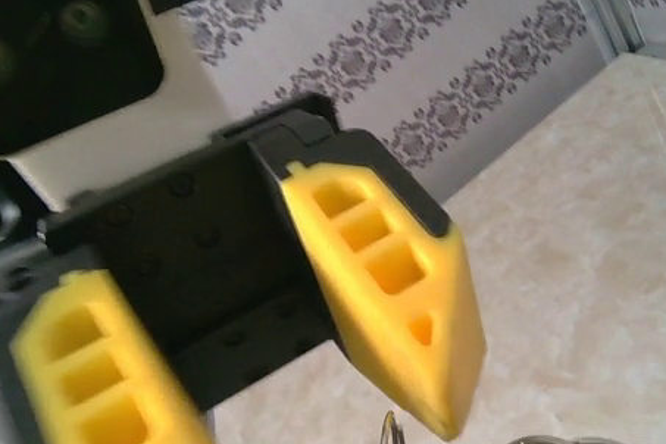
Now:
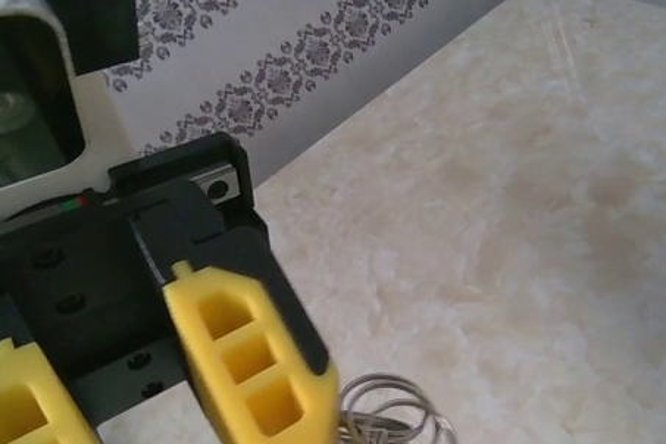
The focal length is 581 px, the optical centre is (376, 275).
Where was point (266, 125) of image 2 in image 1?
hidden
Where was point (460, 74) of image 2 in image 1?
[550, 155]
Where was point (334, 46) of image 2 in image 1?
[428, 137]
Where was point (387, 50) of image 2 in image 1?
[479, 137]
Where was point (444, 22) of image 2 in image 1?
[534, 104]
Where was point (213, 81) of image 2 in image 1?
hidden
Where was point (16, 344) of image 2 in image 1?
moved
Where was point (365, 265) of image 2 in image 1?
hidden
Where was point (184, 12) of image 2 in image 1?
hidden
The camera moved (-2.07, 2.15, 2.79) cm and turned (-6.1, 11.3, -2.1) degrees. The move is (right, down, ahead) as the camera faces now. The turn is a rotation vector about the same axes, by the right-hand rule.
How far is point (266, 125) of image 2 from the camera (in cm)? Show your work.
Same point in image 1: hidden, so can't triangulate
Depth by eye: about 73.1 cm
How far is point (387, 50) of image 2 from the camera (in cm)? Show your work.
Same point in image 1: (479, 137)
Lens distortion: small
With the camera's turn undone = (479, 137) rotated by (6.1, -11.3, 2.1) degrees = (371, 74)
Disparity in y = 74 - 50 = 24 px
Pixels from centre = 74 - 275 = -201 px
Depth = (focal length * move down - pixels from centre * move ahead) / disparity = (581 * 2.15 - (-201) * 2.79) / 24 = (1249.15 - (-560.79)) / 24 = 1809.94 / 24 = 75.4 cm
